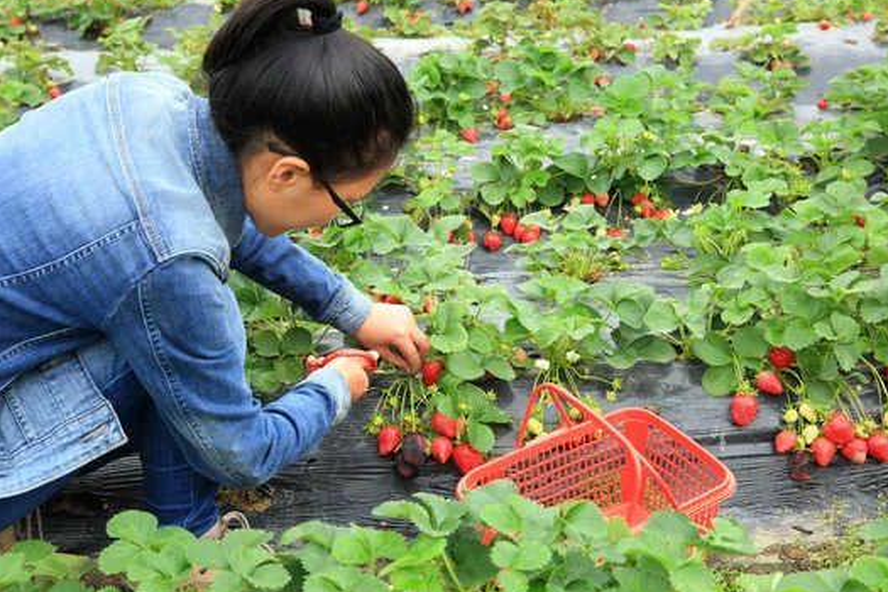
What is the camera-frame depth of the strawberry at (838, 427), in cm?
277.3
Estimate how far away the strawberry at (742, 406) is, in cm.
282.4
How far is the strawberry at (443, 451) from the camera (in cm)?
270.1
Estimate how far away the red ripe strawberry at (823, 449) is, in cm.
277.1
